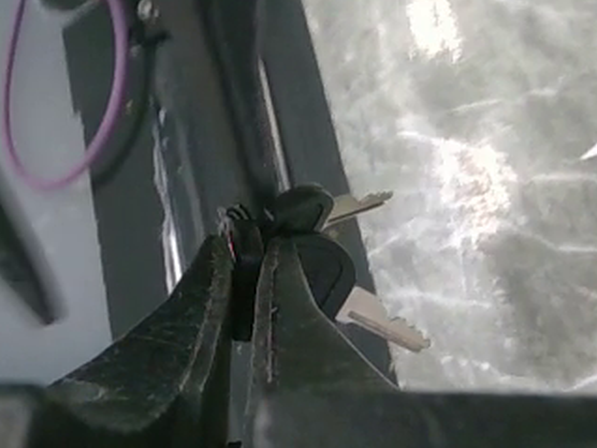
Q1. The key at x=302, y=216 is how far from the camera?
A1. 15.4 cm

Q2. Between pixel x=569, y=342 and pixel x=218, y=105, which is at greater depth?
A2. pixel x=569, y=342

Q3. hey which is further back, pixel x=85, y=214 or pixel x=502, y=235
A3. pixel x=85, y=214

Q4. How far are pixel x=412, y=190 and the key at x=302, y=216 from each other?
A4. 18.8 cm

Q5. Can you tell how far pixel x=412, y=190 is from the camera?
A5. 33.5 cm

